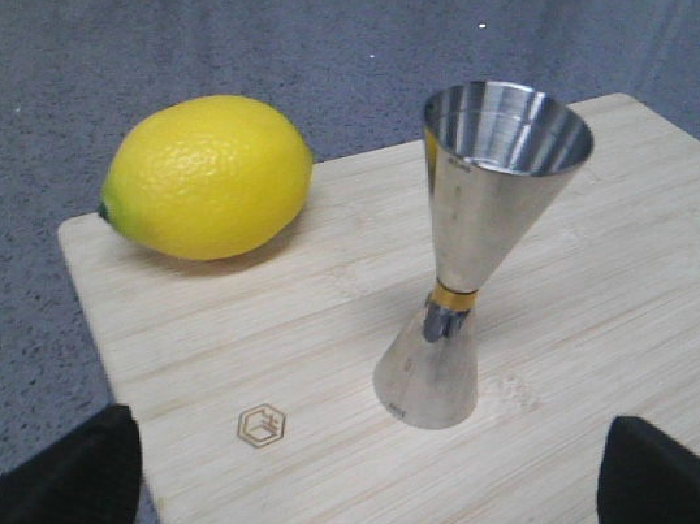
[request] Listing them right to left as the camera sees them, which should I name first, the lemon or the jigger?
[reply] the jigger
[request] Which side of the lemon, right or left in the image, would need padding to protect it from a sideways knock against the jigger?
[reply] right
